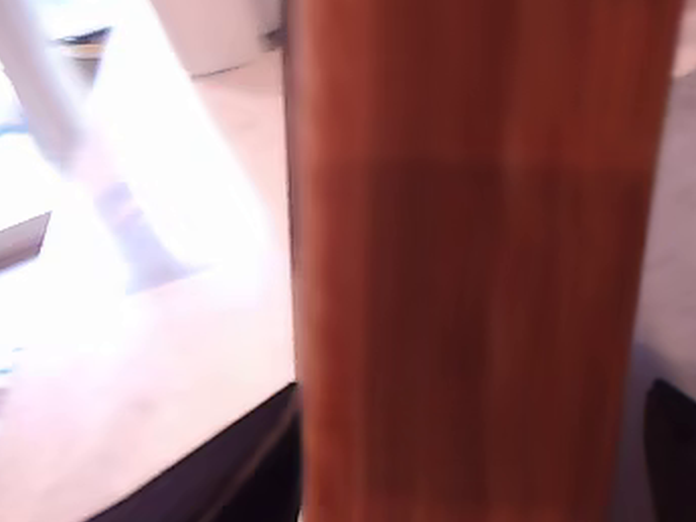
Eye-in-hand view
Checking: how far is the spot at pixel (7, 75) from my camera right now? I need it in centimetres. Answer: Approximately 283.9 centimetres.
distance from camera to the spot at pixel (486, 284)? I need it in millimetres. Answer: Approximately 90 millimetres.
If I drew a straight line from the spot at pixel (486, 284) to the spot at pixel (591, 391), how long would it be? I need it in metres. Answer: Approximately 0.018 metres.
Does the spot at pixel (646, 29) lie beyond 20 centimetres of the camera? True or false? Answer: False.
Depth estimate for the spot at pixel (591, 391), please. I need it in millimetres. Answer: Approximately 96 millimetres.
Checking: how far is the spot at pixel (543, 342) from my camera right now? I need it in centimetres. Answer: Approximately 9.3 centimetres.
